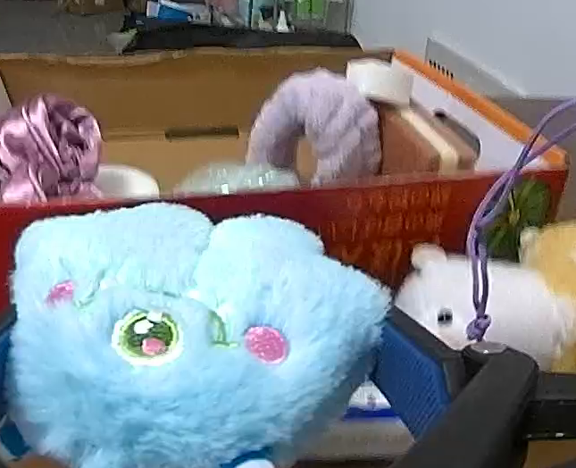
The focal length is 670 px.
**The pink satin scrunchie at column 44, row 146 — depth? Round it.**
Approximately 0.31 meters.

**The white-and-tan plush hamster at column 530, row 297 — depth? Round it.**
Approximately 0.28 meters.

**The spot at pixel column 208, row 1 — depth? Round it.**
Approximately 2.77 meters.

